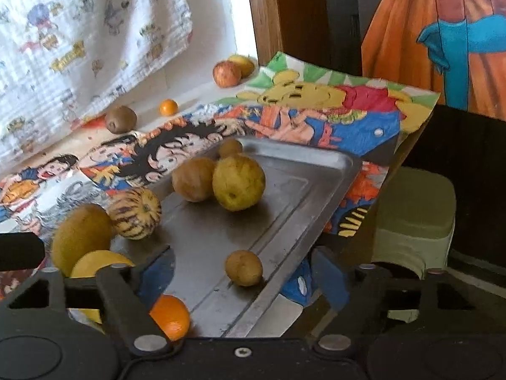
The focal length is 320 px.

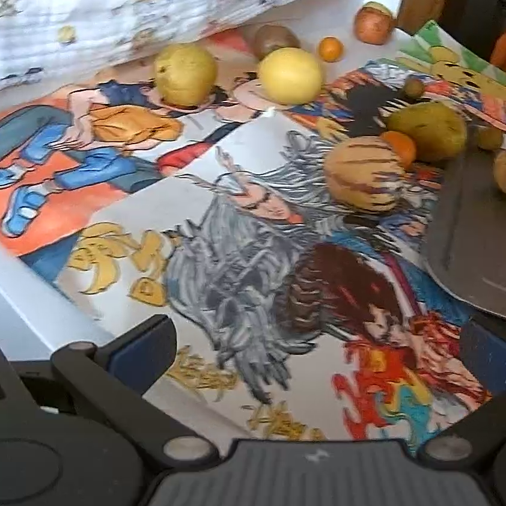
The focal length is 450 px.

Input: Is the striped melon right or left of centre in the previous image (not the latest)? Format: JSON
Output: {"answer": "left"}
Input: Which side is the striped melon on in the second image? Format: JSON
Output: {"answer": "right"}
